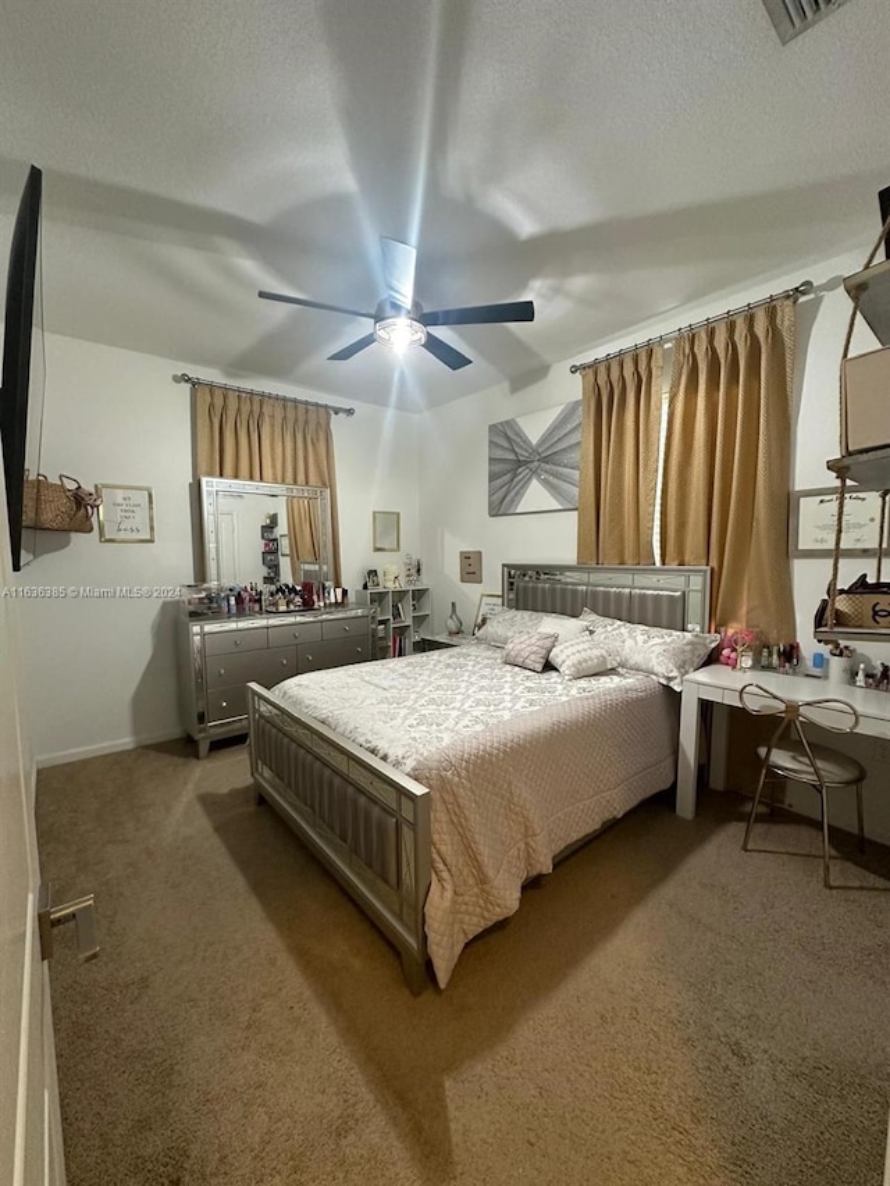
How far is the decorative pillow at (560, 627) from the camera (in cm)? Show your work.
Edge pixels: (539, 625), (588, 632)
Real size ≈ 31.7 cm
Apparent size = √((588 − 539)² + (632 − 625)²) = 49 px
Focal length ≈ 480 px
Distance = focal length × real size / apparent size = 480 × 31.7 / 49 = 310.5 cm
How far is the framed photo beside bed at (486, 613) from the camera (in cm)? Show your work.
Edge pixels: (484, 593), (474, 634)
Real size ≈ 38.9 cm
Apparent size = √((484 − 474)² + (634 − 593)²) = 42 px
Distance = focal length × real size / apparent size = 480 × 38.9 / 42 = 444.6 cm
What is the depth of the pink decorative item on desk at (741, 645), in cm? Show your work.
Edge pixels: (739, 627), (739, 668)
Real size ≈ 23.2 cm
Apparent size = 668 − 627 = 41 px
Distance = focal length × real size / apparent size = 480 × 23.2 / 41 = 271.6 cm
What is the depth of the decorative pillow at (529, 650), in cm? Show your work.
Edge pixels: (503, 650), (552, 650)
Real size ≈ 29.8 cm
Apparent size = 552 − 503 = 49 px
Distance = focal length × real size / apparent size = 480 × 29.8 / 49 = 291.9 cm
